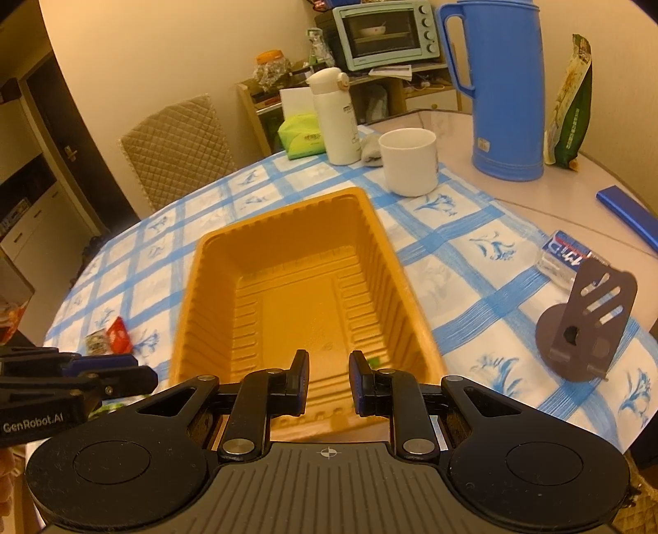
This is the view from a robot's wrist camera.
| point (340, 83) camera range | 17 inches |
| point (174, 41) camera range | 36 inches |
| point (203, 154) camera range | 45 inches |
